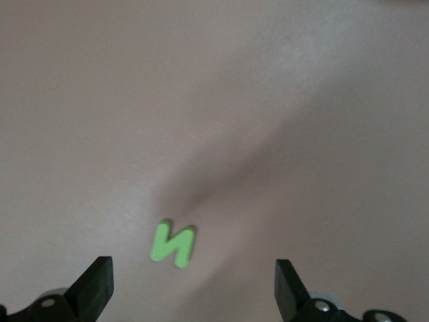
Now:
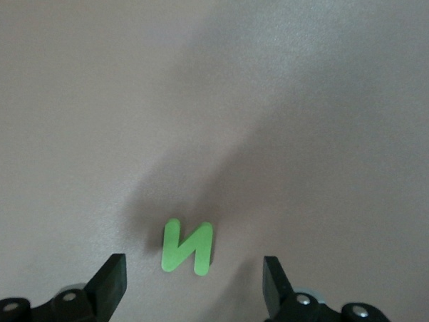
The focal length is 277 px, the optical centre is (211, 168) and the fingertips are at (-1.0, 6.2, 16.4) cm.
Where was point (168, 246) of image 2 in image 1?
[157, 241]
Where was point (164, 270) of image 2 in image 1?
[152, 259]
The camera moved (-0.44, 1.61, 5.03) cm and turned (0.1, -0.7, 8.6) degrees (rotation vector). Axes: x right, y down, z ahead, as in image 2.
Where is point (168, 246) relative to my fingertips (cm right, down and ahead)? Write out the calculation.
Same point in image 1: (157, 241)
Lens distortion: small
Corrected for the turn = (157, 241) rotated by (-0.1, 0.7, -8.6) degrees = (172, 248)
Parallax in x = 172 - 168 = 4 px, too small to triangulate
Depth ~ 17.1 cm
Right of the camera = (x - centre x) * depth / focal length = (168 - 211) * 17.1 / 277 = -2.7 cm
Down from the camera = (y - centre y) * depth / focal length = (246 - 168) * 17.1 / 277 = 4.8 cm
Offset = (right, down, depth) - fingertips = (-2.7, 4.8, 17.1) - (-1.0, 6.2, 16.4) = (-1.7, -1.4, 0.7) cm
Between the fingers? maybe
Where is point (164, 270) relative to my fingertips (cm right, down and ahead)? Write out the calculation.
Same point in image 1: (152, 259)
Lens distortion: small
Corrected for the turn = (152, 259) rotated by (-0.1, 0.7, -8.6) degrees = (170, 267)
Parallax in x = 170 - 164 = 6 px, too small to triangulate
Depth ~ 17.3 cm
Right of the camera = (x - centre x) * depth / focal length = (164 - 211) * 17.3 / 277 = -2.9 cm
Down from the camera = (y - centre y) * depth / focal length = (270 - 168) * 17.3 / 277 = 6.4 cm
Offset = (right, down, depth) - fingertips = (-2.9, 6.4, 17.3) - (-1.0, 6.2, 16.4) = (-1.9, 0.2, 0.9) cm
Between the fingers? maybe
